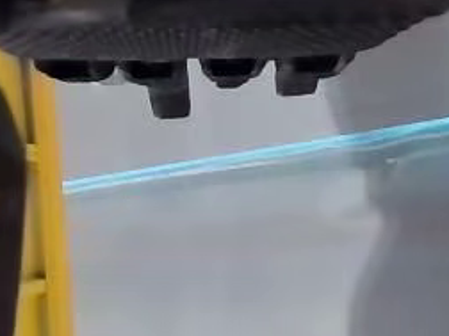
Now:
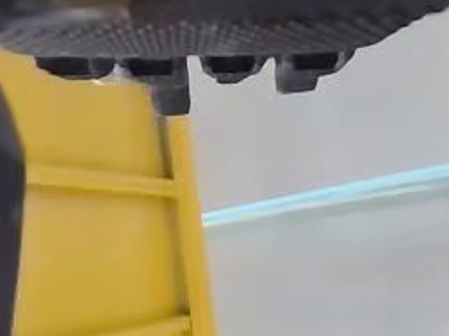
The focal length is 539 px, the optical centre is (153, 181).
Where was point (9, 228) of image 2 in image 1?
on the gripper
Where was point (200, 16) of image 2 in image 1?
on the gripper
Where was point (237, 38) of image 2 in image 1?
on the gripper
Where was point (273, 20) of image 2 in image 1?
on the gripper
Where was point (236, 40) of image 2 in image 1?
on the gripper
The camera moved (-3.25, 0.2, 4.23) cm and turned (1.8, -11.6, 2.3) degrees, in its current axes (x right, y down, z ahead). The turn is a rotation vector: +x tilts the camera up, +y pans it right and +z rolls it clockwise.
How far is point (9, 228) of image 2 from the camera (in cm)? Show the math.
In image 1: it moves with the camera, so can't triangulate
Depth by eye ≈ 6.5 cm
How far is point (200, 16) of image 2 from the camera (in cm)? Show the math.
In image 1: it moves with the camera, so can't triangulate
Depth by eye ≈ 6.3 cm
